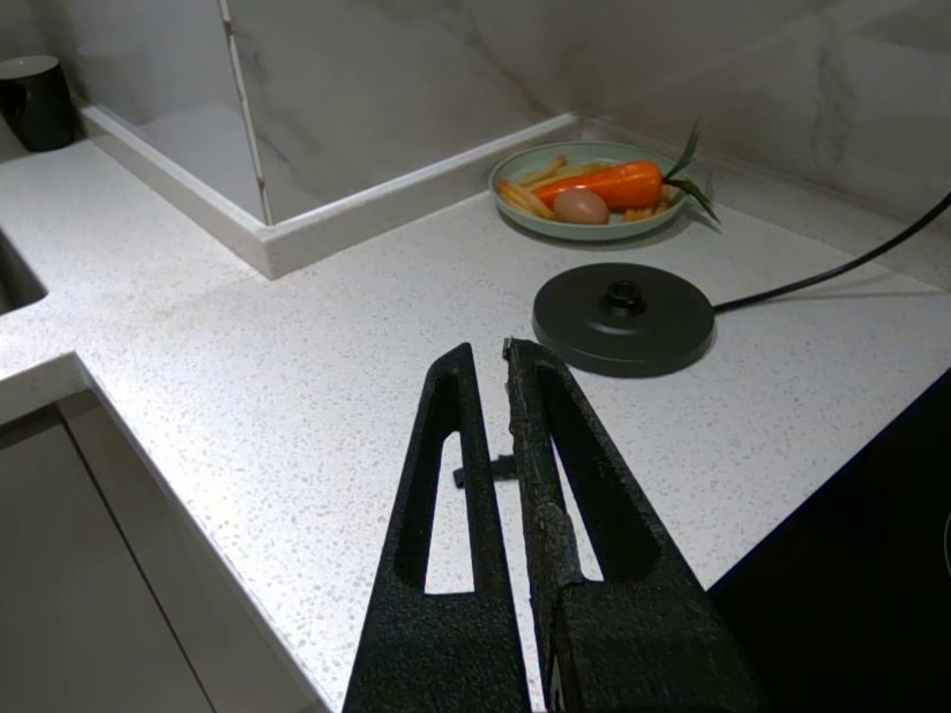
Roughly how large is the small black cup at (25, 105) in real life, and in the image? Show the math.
Real size ≈ 8.7 cm
Opposite edges: (1, 114), (68, 92)
Size in the image = √((68 − 1)² + (114 − 92)²) = 71 px
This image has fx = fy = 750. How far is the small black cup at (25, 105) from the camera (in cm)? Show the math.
Distance from the camera = focal length × real size / size in the image = 750 × 8.7 / 71 = 91.9 cm
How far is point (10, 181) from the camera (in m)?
0.890
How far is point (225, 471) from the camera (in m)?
0.499
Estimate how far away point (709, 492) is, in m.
0.462
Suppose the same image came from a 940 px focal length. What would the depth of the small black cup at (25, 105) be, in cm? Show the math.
Distance from the camera = focal length × real size / size in the image = 940 × 8.7 / 71 = 115.2 cm
